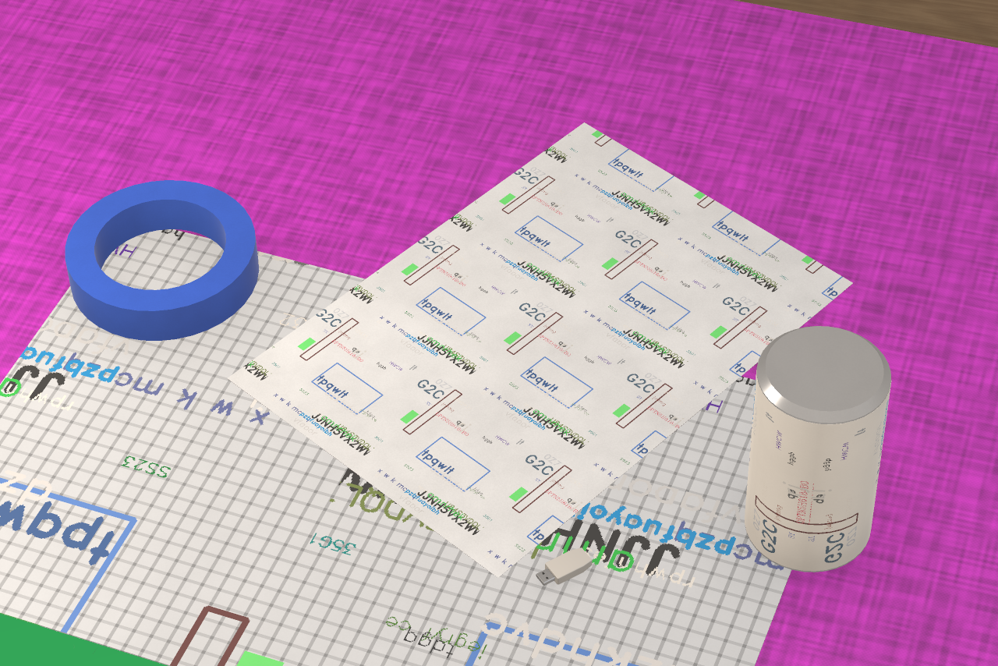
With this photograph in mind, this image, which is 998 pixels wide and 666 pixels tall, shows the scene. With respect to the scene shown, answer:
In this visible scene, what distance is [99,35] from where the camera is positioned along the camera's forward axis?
5.296ft

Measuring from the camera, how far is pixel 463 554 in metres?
1.304

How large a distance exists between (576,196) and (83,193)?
0.978 ft

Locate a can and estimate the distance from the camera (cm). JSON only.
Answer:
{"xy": [815, 447], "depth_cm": 121.8}

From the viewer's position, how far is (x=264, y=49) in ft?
5.253

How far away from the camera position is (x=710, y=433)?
4.463 feet

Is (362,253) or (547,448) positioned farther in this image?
(362,253)

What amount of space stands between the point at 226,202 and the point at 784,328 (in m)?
0.334

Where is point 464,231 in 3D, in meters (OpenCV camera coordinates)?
(-0.021, -0.060, 1.477)

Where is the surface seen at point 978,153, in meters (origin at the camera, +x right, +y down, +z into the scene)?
(0.292, -0.109, 1.519)

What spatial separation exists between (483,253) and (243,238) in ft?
0.460

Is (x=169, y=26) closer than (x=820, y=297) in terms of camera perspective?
No

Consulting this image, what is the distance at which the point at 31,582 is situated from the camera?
1296 millimetres

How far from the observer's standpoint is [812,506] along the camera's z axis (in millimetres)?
1249

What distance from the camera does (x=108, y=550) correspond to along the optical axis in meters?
1.310

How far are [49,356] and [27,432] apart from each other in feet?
0.192

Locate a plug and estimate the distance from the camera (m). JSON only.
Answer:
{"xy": [564, 567], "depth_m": 1.290}

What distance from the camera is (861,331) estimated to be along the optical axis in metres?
1.414
